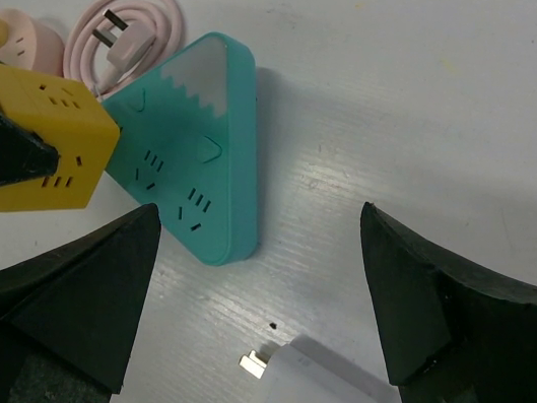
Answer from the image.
If we want the gripper closer to the yellow cube socket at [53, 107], do we nudge it right or left?
left
If the teal mountain-shaped power strip were picked up and set down at the yellow cube socket, which way would it have moved across the image: left or right?
left
